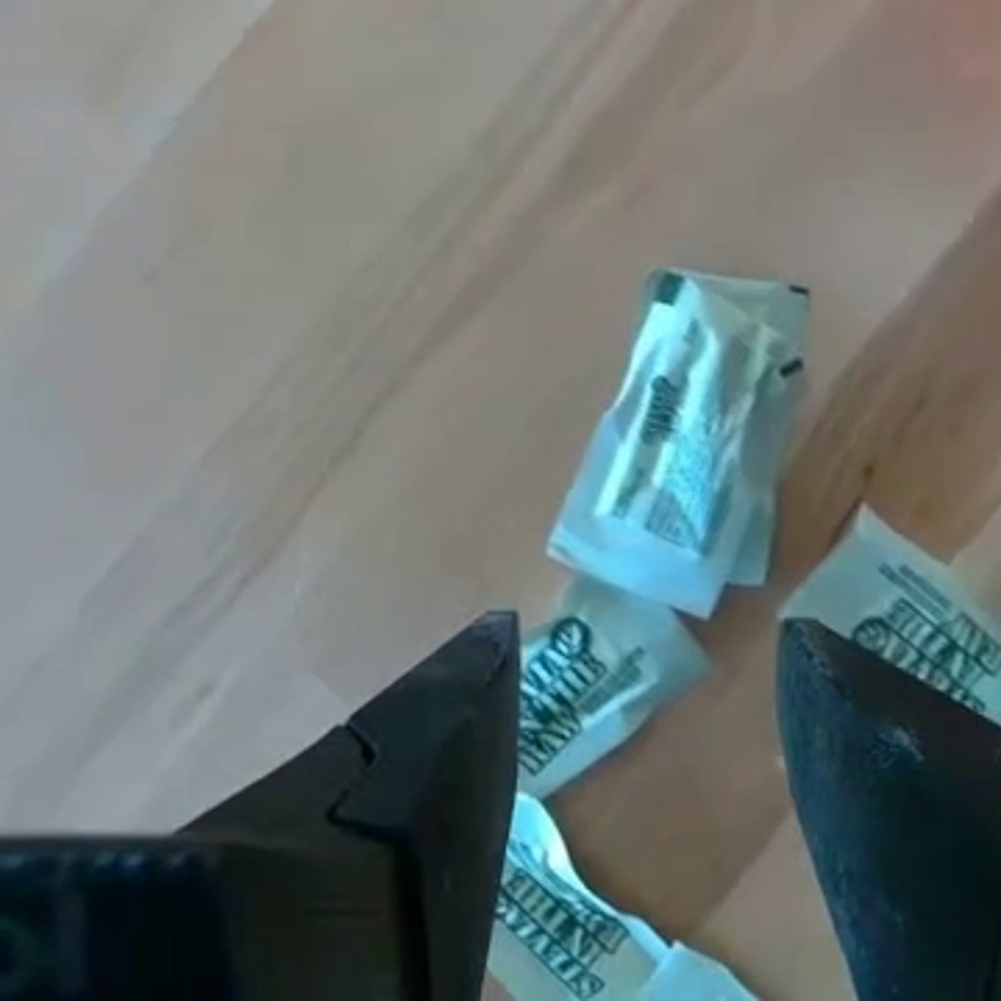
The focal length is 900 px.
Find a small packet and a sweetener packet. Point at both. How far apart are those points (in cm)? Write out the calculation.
Small packet: at (613, 657), depth ≈ 18.5 cm
Sweetener packet: at (576, 949), depth ≈ 19.3 cm
Difference in the image plane ≈ 6.5 cm
Depth difference = 19.3 − 18.5 = 0.8 cm
Distance = √(difference in the image plane² + depth difference²) = √(6.5² + 0.8²) = 6.5 cm
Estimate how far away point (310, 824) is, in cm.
5.9
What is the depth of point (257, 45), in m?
0.18
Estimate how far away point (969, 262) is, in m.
0.18
